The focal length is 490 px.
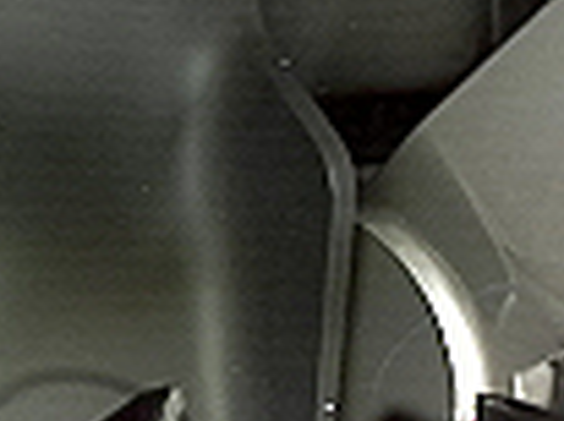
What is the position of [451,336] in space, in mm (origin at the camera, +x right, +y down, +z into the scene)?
(51, 38, 153)

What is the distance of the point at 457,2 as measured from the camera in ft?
0.929

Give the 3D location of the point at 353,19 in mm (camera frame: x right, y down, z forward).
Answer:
(33, -92, 241)

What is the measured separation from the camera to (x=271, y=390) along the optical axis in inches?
7.66

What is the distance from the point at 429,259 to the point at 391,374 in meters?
0.047

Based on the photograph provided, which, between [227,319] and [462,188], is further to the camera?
[227,319]

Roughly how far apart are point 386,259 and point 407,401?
5.1 centimetres

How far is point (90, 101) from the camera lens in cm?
14.6

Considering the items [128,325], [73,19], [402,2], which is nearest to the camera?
[73,19]

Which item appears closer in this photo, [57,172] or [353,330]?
[57,172]

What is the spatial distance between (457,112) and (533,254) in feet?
0.144

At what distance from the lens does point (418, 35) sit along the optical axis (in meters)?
0.269

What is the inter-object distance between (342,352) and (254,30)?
126mm

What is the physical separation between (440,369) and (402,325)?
1.8 centimetres

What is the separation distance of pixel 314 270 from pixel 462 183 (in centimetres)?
5.4

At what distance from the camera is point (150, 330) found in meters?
0.173

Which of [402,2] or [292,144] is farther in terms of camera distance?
[402,2]

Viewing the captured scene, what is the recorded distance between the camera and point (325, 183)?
0.157m

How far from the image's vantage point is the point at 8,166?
135 millimetres

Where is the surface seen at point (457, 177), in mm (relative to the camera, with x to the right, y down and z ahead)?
(51, -10, 150)

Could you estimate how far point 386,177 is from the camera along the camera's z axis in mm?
166

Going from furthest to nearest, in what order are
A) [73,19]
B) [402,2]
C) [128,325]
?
[402,2] → [128,325] → [73,19]

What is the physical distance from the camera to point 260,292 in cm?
18.0
